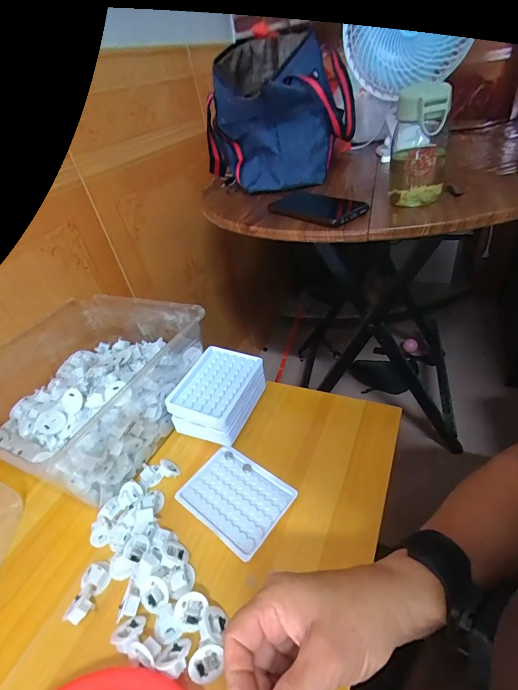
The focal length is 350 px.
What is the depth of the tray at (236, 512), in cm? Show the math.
Opposite edges: (203, 465), (273, 529)
Real size: about 11.9 cm
Size in pixels = sqrt((273 - 203)^2 + (529 - 465)^2) = 95 px
Depth = focal length * real size / size in pixels = 350 * 11.9 / 95 = 43.8 cm
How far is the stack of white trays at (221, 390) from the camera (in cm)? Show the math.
Opposite edges: (239, 352), (191, 436)
Real size: about 14.9 cm
Size in pixels = sqrt((239 - 191)^2 + (436 - 352)^2) = 97 px
Depth = focal length * real size / size in pixels = 350 * 14.9 / 97 = 53.8 cm
